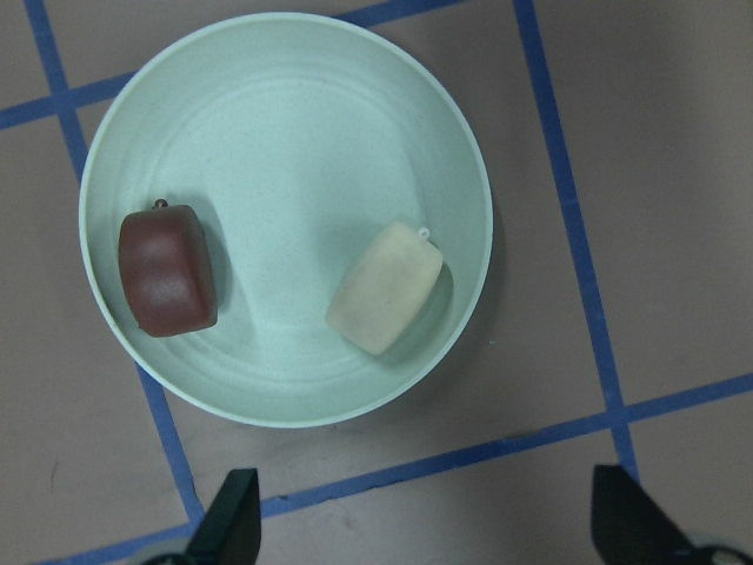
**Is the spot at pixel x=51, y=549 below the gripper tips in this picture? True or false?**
True

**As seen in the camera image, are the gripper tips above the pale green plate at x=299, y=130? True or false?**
False

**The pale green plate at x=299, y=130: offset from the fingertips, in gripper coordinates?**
Left: 5.3 cm / up: 12.3 cm / forward: 13.1 cm

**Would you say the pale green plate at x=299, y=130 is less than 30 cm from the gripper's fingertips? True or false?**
True

